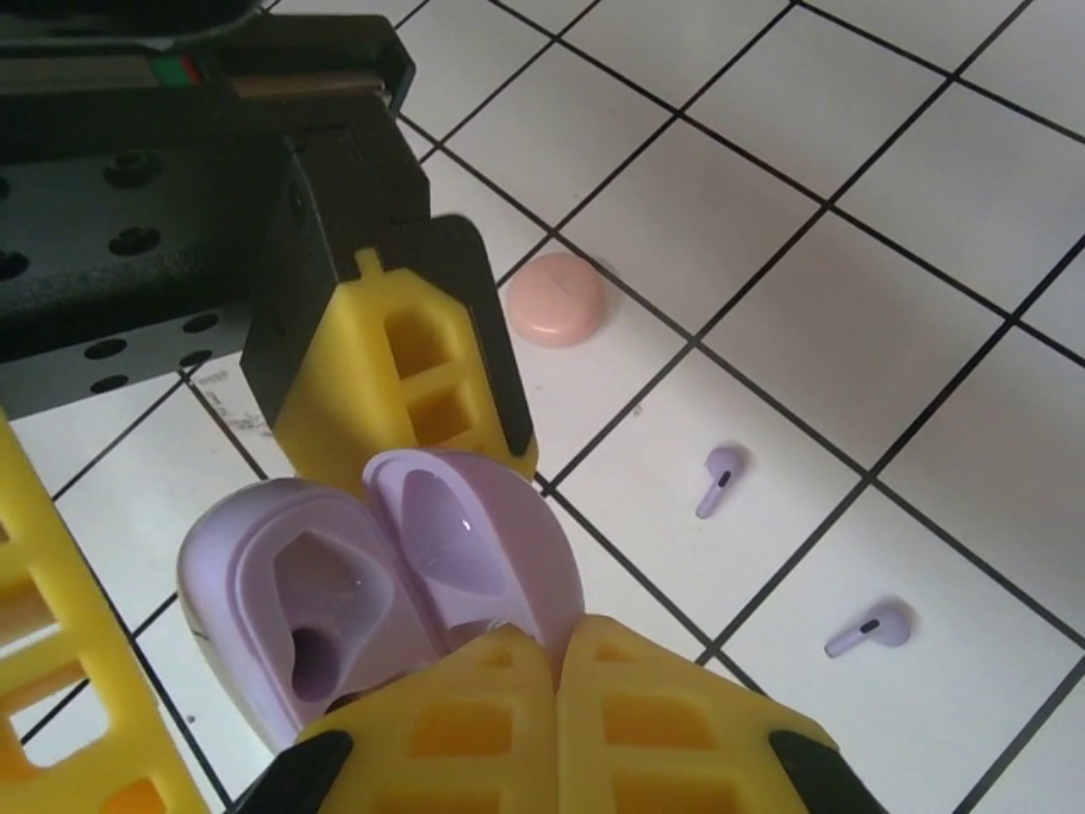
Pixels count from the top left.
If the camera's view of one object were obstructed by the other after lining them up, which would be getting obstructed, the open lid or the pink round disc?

The pink round disc

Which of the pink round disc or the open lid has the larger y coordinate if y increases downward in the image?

The open lid

